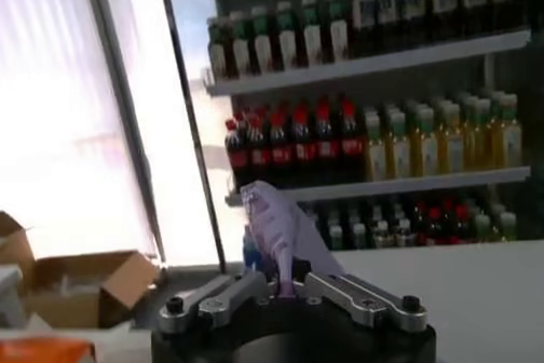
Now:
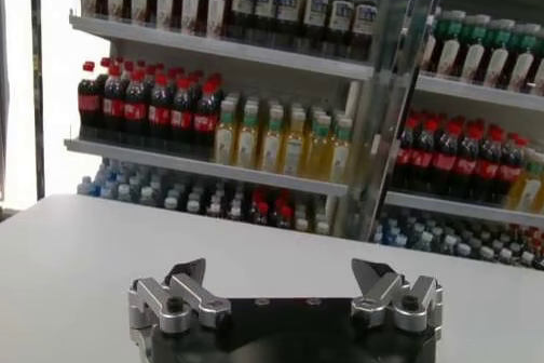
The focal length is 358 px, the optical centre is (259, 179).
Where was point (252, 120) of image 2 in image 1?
[401, 128]
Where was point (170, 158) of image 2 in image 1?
[328, 188]
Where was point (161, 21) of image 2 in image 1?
[288, 62]
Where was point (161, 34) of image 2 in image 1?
[291, 74]
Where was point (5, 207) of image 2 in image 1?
[168, 266]
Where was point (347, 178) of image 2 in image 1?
[526, 159]
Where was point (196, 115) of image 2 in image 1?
[344, 139]
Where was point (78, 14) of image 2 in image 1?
[212, 83]
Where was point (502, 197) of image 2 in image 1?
out of view
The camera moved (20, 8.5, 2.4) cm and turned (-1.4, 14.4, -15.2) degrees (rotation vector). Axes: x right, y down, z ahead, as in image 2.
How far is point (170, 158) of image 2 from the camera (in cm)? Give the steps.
In image 1: (328, 188)
Lens distortion: small
Corrected for the turn = (328, 188) rotated by (1.4, -14.4, 15.2) degrees = (235, 185)
Disparity in x = 235 - 170 = 65 px
Pixels from centre = 235 - 259 = -24 px
Depth = (focal length * move right - pixels from centre * move ahead) / disparity = (358 * 20 - (-24) * 2.4) / 65 = (7160 - (-57.6)) / 65 = 7217.6 / 65 = 111.0 cm
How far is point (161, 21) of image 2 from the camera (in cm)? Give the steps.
In image 1: (288, 62)
Lens distortion: small
Corrected for the turn = (288, 62) rotated by (1.4, -14.4, 15.2) degrees = (230, 52)
Disparity in x = 230 - 161 = 69 px
Pixels from centre = 230 - 259 = -29 px
Depth = (focal length * move right - pixels from centre * move ahead) / disparity = (358 * 20 - (-29) * 2.4) / 69 = (7160 - (-69.6)) / 69 = 7229.6 / 69 = 104.8 cm
